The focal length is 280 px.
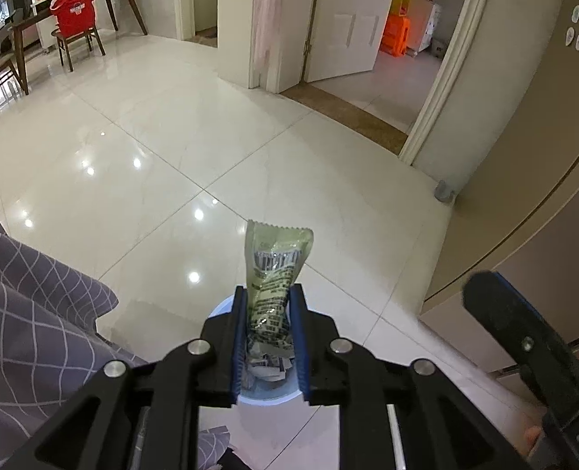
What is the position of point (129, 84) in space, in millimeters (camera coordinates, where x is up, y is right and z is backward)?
(1002, -1051, -1398)

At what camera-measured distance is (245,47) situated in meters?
1.230

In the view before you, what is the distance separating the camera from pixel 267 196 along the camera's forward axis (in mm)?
1025

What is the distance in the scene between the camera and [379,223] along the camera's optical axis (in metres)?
1.040

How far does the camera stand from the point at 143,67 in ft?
5.078

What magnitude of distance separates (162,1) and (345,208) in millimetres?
2486

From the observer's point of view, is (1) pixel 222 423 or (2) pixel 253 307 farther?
(1) pixel 222 423

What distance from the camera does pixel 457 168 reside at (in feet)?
3.652

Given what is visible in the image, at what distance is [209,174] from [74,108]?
1210 millimetres

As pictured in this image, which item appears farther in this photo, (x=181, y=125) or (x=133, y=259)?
(x=181, y=125)

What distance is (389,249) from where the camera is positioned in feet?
3.213

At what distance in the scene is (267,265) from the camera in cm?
13.0

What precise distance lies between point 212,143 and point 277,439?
45.55 inches

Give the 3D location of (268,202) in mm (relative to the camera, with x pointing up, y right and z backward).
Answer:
(119, -77, -1008)

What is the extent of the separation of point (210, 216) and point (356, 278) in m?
0.545

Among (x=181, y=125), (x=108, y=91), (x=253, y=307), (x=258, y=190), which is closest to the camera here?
(x=253, y=307)

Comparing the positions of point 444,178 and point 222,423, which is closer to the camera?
point 222,423

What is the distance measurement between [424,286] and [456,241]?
204 millimetres

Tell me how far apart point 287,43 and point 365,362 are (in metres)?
1.579

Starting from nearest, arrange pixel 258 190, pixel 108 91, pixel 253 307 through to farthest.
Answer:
pixel 253 307 < pixel 258 190 < pixel 108 91

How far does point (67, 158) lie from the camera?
991mm

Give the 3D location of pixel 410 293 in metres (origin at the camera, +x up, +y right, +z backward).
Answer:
(-0.209, 0.431, -0.894)

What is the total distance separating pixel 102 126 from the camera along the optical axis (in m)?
1.141
